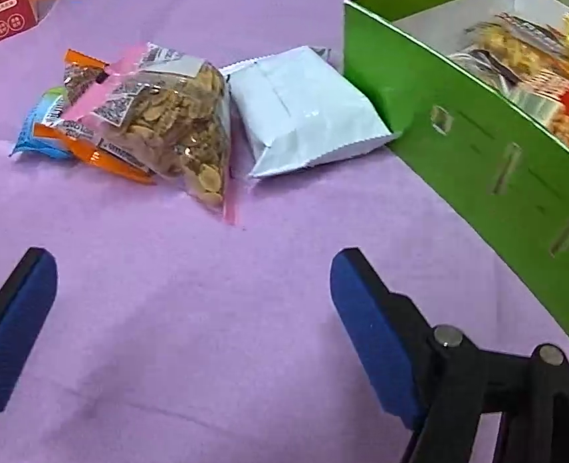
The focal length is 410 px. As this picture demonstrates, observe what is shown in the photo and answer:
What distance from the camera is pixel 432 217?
7.28 inches

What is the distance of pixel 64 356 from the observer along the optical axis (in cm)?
14.6

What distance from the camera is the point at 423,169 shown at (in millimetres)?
194

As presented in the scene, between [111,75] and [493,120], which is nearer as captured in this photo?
[493,120]

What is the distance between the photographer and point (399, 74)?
6.83 inches

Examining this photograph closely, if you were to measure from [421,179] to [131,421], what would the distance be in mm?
168

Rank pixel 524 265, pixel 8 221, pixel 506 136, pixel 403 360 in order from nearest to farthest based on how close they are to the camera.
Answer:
pixel 403 360, pixel 506 136, pixel 524 265, pixel 8 221

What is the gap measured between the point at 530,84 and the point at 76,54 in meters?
0.254

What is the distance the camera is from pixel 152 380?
0.144 metres

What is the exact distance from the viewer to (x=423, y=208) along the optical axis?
188 mm

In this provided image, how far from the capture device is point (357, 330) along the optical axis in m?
0.103

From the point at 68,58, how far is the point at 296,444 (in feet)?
0.767

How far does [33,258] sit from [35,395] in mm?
83

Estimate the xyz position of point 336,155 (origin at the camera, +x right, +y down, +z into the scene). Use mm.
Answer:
(26, -36, 197)

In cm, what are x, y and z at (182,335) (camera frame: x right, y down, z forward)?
(-3.8, 4.2, 15.5)

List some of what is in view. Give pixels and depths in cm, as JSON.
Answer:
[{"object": "green box", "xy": [522, 179], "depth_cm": 13.9}, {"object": "white pack", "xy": [306, 110], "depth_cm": 19.2}]

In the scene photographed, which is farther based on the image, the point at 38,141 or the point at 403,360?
the point at 38,141

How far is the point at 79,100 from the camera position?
14.9 centimetres
